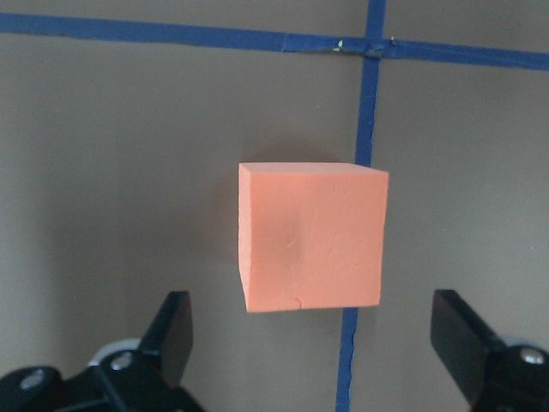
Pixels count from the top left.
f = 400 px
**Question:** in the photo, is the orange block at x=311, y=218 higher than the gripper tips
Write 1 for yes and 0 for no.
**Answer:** 1

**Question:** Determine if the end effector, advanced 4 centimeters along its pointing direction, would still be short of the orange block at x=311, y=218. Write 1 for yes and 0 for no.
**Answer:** 0

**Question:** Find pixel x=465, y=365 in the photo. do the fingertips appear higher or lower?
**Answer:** higher

